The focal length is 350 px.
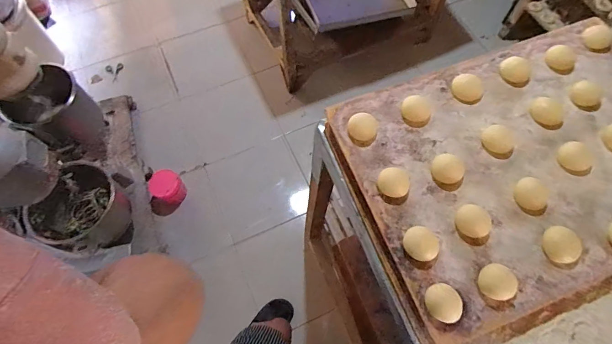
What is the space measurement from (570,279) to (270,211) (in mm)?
1256

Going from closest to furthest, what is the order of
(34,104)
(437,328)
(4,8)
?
(437,328), (34,104), (4,8)

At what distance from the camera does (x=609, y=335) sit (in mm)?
520

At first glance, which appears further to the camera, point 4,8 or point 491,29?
point 491,29

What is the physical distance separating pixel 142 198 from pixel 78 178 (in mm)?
279

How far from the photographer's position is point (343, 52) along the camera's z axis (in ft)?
5.920

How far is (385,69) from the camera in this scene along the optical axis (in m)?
1.883

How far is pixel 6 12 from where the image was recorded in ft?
5.191

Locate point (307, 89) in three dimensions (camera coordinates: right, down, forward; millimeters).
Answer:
(8, -437, 1841)

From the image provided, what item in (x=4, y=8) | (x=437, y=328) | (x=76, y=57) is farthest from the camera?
(x=76, y=57)

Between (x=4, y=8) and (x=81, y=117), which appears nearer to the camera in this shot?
(x=81, y=117)

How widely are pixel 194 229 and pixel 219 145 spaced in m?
0.438

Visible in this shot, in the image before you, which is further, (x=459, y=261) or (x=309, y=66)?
(x=309, y=66)

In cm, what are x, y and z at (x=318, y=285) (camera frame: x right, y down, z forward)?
(4.9, 46.0, 141.2)

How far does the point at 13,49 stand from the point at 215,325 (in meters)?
1.215

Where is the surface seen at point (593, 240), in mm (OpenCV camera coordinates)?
(448, 106, 544)

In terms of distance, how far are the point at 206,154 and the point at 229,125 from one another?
194 mm

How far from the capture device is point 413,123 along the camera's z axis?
2.062ft

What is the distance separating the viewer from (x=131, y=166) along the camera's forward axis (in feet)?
5.186

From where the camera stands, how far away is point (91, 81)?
192.7 cm

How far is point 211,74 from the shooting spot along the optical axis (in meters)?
1.920

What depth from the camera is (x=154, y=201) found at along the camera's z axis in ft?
5.146

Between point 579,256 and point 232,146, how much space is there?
1476 millimetres
